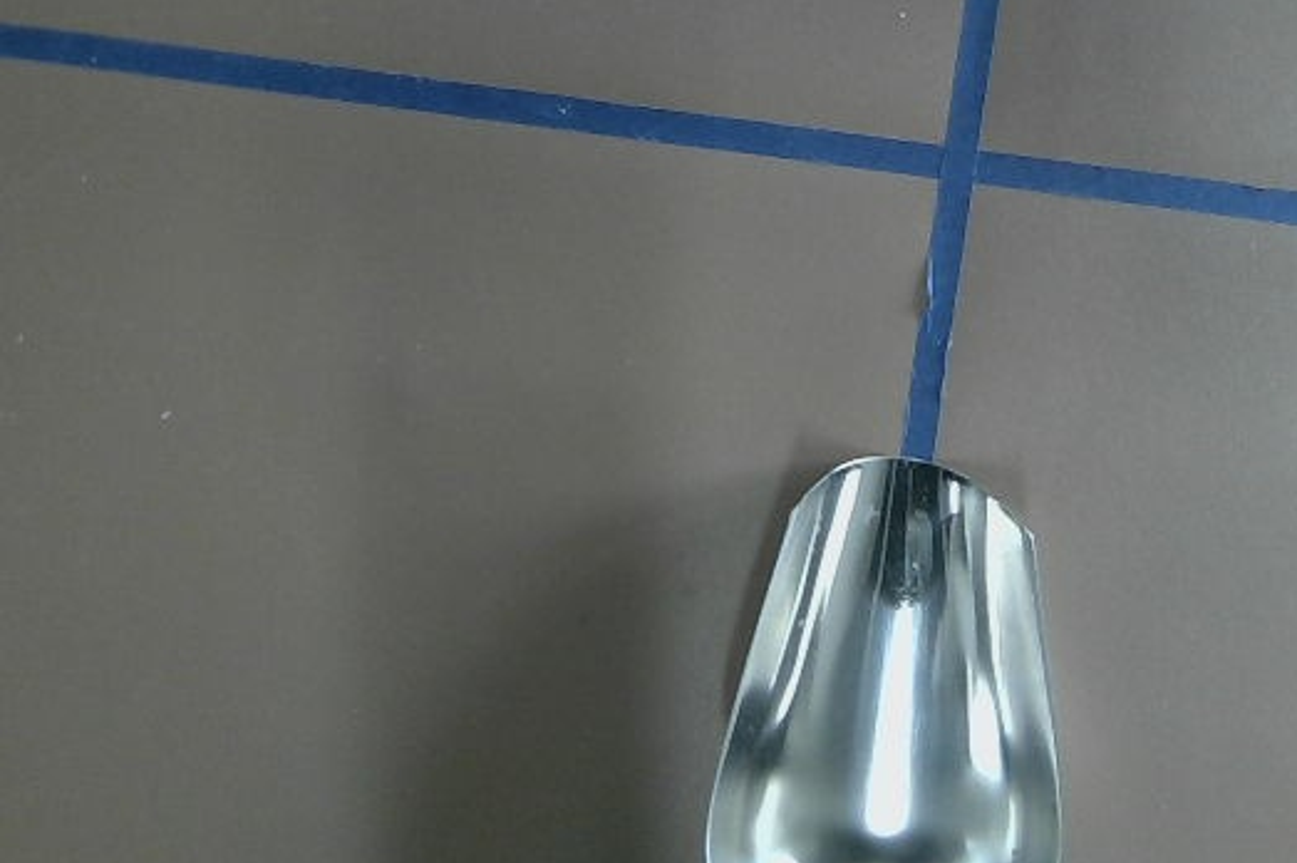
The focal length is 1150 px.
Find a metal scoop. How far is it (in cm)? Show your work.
Location: (889, 752)
Endpoints: (745, 673), (1045, 673)
Apparent span = 1045 - 745 = 300 px
Real span ≈ 8.8 cm
Distance = focal length × real span / apparent span = 1150 × 8.8 / 300 = 33.7 cm
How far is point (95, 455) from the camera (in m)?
0.343
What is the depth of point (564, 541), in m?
0.346
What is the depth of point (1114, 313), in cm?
34.4
